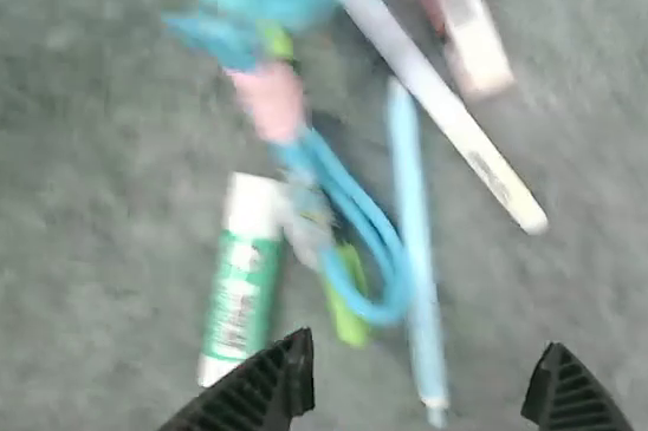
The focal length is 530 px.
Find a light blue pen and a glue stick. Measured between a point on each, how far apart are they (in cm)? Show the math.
Light blue pen: at (425, 326), depth ≈ 22.6 cm
Glue stick: at (235, 335), depth ≈ 19.8 cm
Offset in the image plane ≈ 7.4 cm
Depth offset = 22.6 - 19.8 = 2.8 cm
Straight-line distance = √(offset in the image plane² + depth offset²) = √(7.4² + 2.8²) = 7.9 cm
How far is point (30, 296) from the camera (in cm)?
20.1
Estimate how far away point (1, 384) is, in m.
0.202
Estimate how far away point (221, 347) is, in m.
0.198
